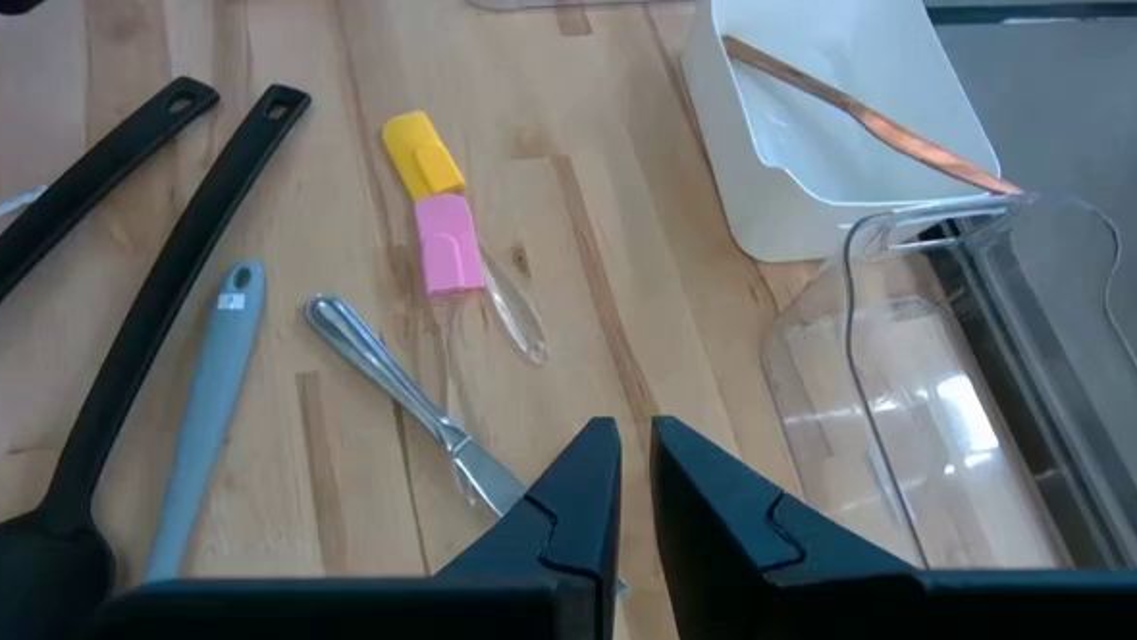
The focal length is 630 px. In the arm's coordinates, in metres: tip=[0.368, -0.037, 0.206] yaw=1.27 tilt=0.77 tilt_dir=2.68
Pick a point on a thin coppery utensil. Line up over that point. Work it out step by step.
Thin coppery utensil: pixel (885, 128)
Spot straight below the gripper: (537, 550)
Error right in the image ≈ 0.199 m
Error up in the image ≈ 0.242 m
Image right, in the arm's axes = (cos(yaw), sin(yaw)) = (cos(1.27), sin(1.27)) = (0.296, 0.955)
Image up, in the arm's axes = (-sin(yaw), cos(yaw)) = (-0.955, 0.296)
Move = error right × image right + error up × image up = 0.199 × (0.296, 0.955) + 0.242 × (-0.955, 0.296) = (-0.172, 0.262) m
New position = tip + move = (0.368, -0.037) + (-0.172, 0.262) = (0.196, 0.225) m
Length of the move = √((-0.172)² + 0.262²) = 0.313 m
Lined up before moving (within 0.02 m)? 0.313 ≥ 0.02, so no
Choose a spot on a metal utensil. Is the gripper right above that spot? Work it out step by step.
Metal utensil: pixel (332, 317)
Spot straight below the gripper: (537, 550)
Error right in the image ≈ -0.111 m
Error up in the image ≈ 0.111 m
Image right, in the arm's axes = (cos(yaw), sin(yaw)) = (cos(1.27), sin(1.27)) = (0.296, 0.955)
Image up, in the arm's axes = (-sin(yaw), cos(yaw)) = (-0.955, 0.296)
Move = error right × image right + error up × image up = -0.111 × (0.296, 0.955) + 0.111 × (-0.955, 0.296) = (-0.139, -0.073) m
New position = tip + move = (0.368, -0.037) + (-0.139, -0.073) = (0.229, -0.110) m
Length of the move = √((-0.139)² + (-0.073)²) = 0.157 m
Lined up (within 0.02 m)? 0.157 ≥ 0.02, so no
